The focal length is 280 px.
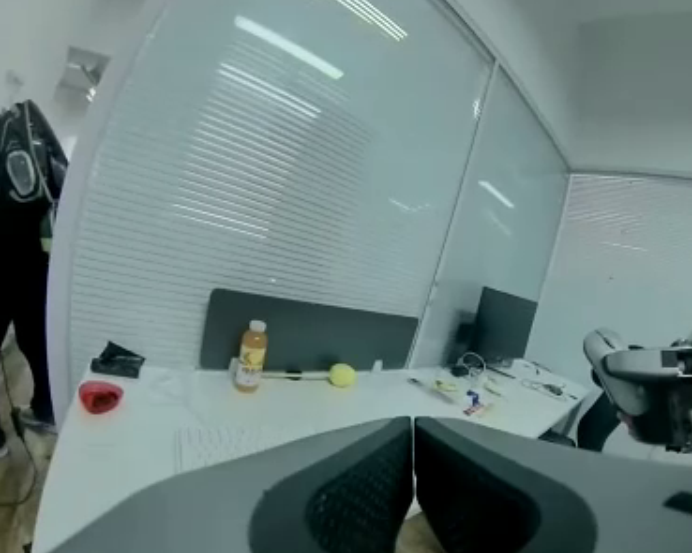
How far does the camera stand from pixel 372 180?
2.927 ft

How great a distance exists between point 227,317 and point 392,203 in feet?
2.042

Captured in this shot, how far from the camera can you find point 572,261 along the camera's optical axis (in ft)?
5.058

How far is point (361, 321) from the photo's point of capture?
3.139 feet

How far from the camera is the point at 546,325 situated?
1617mm

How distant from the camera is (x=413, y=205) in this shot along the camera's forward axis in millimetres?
991

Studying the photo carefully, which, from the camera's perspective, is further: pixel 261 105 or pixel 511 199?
pixel 511 199

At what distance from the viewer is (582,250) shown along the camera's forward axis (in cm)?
149.9

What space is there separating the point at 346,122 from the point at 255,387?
781 mm

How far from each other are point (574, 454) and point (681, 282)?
2.070 m

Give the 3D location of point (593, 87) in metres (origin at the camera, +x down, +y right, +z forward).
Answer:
(-1.627, 1.928, 1.496)

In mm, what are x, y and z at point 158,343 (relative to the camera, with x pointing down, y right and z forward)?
(165, -480, 681)

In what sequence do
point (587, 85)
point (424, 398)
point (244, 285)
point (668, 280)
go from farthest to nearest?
point (587, 85)
point (668, 280)
point (424, 398)
point (244, 285)

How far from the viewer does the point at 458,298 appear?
1216 mm

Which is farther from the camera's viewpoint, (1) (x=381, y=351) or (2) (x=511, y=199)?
(2) (x=511, y=199)

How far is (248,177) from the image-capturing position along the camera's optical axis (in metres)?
0.717

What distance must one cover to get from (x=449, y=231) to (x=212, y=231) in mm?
857

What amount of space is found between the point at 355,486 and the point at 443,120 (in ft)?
3.894

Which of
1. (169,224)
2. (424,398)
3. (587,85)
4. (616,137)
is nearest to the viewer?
(169,224)

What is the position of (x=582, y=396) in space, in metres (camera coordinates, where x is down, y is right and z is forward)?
(0.670, 1.238, 1.111)

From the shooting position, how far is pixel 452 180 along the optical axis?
1.064m

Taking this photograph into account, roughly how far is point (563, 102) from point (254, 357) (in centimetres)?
232.4
